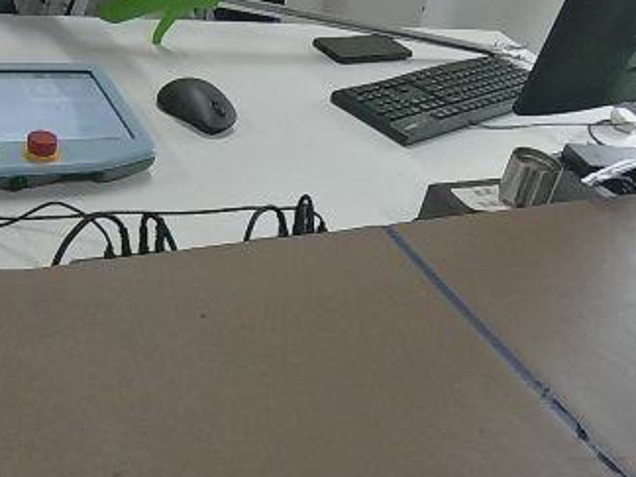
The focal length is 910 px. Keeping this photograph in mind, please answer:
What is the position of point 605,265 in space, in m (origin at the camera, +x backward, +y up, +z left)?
(-0.865, -0.026, -0.275)

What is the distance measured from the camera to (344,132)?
3.945 ft

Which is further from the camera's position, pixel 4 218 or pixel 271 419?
pixel 4 218

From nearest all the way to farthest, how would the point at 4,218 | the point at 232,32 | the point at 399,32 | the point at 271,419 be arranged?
the point at 271,419 < the point at 4,218 < the point at 232,32 < the point at 399,32

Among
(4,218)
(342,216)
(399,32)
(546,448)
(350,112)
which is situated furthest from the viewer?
(399,32)

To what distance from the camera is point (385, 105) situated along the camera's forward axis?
1.273m

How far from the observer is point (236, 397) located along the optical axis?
0.597 m

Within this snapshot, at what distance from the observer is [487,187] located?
39.99 inches

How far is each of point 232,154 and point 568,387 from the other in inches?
20.94

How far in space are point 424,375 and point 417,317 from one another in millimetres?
69

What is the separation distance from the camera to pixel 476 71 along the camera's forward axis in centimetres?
146.8

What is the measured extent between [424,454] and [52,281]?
0.283 metres

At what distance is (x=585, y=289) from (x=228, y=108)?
0.517 m

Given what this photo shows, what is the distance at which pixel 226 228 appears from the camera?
3.093 ft

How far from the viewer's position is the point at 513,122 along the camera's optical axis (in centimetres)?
137.7

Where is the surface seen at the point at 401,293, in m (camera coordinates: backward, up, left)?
(-0.742, -0.045, -0.068)

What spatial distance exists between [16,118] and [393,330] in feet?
1.643

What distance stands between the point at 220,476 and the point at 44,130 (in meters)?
0.503

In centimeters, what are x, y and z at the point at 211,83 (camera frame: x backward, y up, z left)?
(-122.5, 20.8, 14.3)

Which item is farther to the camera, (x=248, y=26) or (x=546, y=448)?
(x=248, y=26)

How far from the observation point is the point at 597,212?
959mm

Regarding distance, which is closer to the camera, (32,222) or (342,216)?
(32,222)

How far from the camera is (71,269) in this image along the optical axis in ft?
2.176
